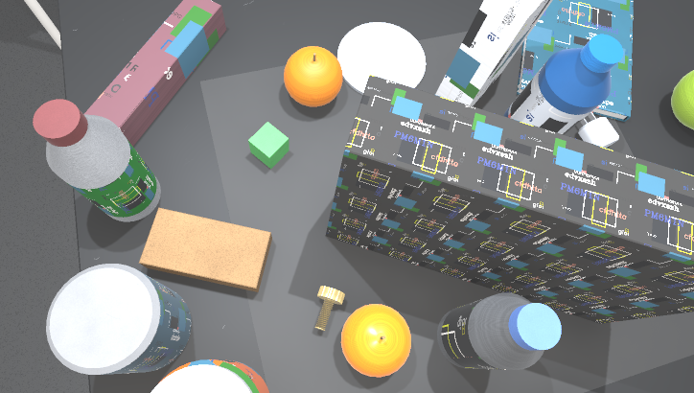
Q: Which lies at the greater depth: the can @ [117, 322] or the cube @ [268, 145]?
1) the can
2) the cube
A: 2) the cube
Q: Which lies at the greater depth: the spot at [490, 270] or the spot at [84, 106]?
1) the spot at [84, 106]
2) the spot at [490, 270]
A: 1) the spot at [84, 106]
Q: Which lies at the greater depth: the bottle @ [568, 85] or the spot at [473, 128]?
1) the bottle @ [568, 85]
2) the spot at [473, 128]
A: 1) the bottle @ [568, 85]
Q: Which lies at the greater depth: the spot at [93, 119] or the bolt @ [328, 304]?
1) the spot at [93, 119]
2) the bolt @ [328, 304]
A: 2) the bolt @ [328, 304]
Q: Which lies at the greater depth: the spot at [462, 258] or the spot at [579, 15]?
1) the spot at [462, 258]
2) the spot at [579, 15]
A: 2) the spot at [579, 15]
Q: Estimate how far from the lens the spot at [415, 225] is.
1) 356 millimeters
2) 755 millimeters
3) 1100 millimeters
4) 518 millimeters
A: 1) 356 millimeters
